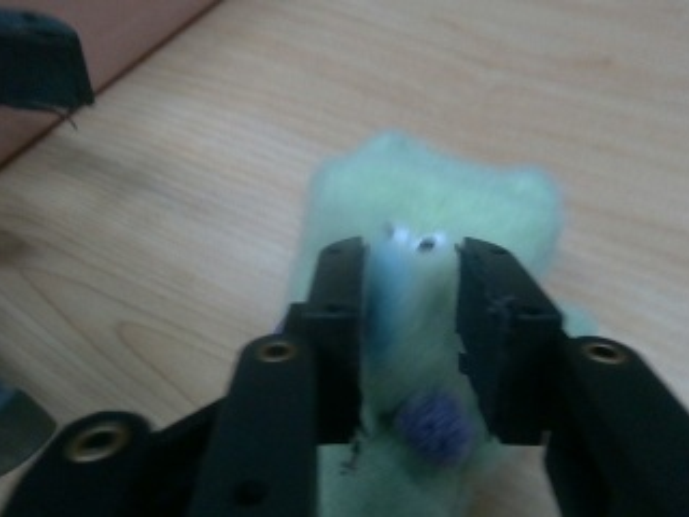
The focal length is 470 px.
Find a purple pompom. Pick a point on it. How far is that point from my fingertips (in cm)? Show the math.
Where the fingertips would meet: pixel (402, 285), depth ~ 11.2 cm
Purple pompom: pixel (431, 418), depth ~ 8.6 cm
Forward = object depth - fingertip depth = 8.6 - 11.2 = -2.6 cm
Right of the fingertips ~ 0.3 cm
Down from the fingertips ~ 2.3 cm
Distance = sqrt(forward**2 + right**2 + down**2) = sqrt((-2.6)**2 + 0.3**2 + 2.3**2) = 3.5 cm
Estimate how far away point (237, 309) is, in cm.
16.2
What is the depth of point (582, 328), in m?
0.138
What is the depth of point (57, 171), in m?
0.205
